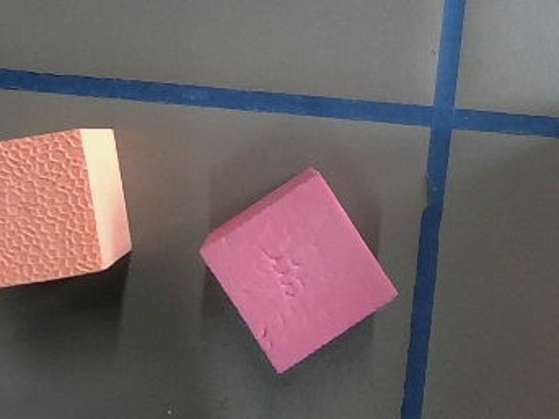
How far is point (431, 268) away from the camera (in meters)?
0.38

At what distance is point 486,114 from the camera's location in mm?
368

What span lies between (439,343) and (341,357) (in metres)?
0.05

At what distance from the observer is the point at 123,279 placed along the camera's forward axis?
14.69 inches

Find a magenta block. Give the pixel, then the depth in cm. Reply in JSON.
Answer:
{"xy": [297, 268], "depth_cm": 31.6}

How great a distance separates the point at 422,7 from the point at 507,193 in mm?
99

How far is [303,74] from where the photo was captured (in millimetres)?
364

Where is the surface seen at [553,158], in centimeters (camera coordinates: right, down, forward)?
(13.3, -2.5, 37.1)

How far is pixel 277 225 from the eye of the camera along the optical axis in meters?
0.31

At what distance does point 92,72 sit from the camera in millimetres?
362

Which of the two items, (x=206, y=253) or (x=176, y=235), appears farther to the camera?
(x=176, y=235)

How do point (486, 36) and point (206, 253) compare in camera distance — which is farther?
point (486, 36)

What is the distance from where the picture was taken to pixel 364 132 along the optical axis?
368mm

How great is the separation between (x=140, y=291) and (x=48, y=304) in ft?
0.15

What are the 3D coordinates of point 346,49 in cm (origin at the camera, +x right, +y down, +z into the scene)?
(3.2, -7.8, 36.3)

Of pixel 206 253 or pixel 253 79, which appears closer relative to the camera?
pixel 206 253

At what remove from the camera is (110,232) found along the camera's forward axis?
33.1 centimetres

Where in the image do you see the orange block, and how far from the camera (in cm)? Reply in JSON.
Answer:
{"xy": [35, 209], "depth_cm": 30.8}

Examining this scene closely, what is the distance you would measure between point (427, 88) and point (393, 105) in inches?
0.72
